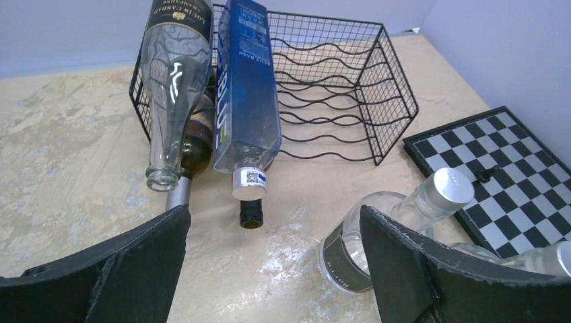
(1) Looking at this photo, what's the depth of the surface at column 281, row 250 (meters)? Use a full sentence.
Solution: The surface at column 281, row 250 lies at roughly 0.410m from the camera.
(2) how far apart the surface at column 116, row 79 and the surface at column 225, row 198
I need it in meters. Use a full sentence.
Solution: The 3D distance between the surface at column 116, row 79 and the surface at column 225, row 198 comes to 0.310m.
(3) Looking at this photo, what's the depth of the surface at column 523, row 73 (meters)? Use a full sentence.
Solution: The surface at column 523, row 73 appears at a camera distance of 0.619m.
